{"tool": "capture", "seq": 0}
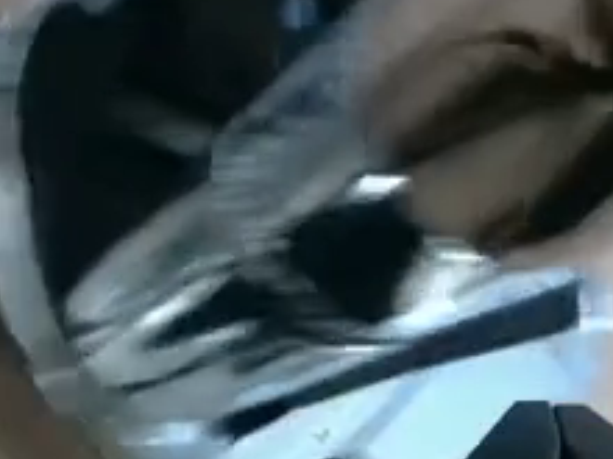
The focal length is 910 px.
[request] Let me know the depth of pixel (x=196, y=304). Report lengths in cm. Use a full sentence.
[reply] The camera is separated from pixel (x=196, y=304) by 12 cm.
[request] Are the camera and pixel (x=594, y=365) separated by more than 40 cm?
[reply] no
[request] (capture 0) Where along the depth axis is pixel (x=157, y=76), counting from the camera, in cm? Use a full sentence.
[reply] Pixel (x=157, y=76) sits 13 cm from the camera.
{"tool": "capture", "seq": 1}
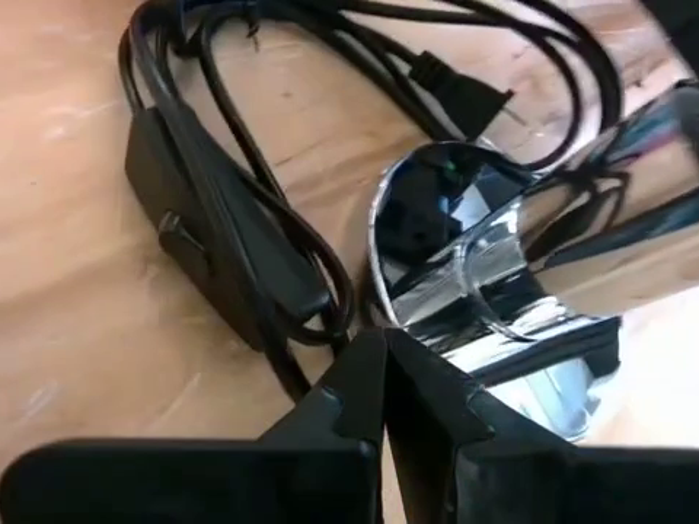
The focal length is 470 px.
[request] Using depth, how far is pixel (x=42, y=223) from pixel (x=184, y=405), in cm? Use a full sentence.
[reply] Pixel (x=42, y=223) and pixel (x=184, y=405) are 5 cm apart.
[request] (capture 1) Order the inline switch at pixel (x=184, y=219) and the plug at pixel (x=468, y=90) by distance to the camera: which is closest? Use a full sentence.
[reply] In the depth comparison of the inline switch at pixel (x=184, y=219) and the plug at pixel (x=468, y=90), the closer one is the inline switch.
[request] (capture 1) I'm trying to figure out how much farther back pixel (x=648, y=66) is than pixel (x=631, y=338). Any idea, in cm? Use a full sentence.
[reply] Behind pixel (x=631, y=338), at a greater camera distance, sits pixel (x=648, y=66), by 13 cm.
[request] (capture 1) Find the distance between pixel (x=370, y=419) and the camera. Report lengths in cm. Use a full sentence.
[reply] In camera coordinates, pixel (x=370, y=419) has a depth of 6 cm.
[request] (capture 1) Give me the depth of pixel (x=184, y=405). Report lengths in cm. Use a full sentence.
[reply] Relative to the camera, pixel (x=184, y=405) sits at a depth of 10 cm.
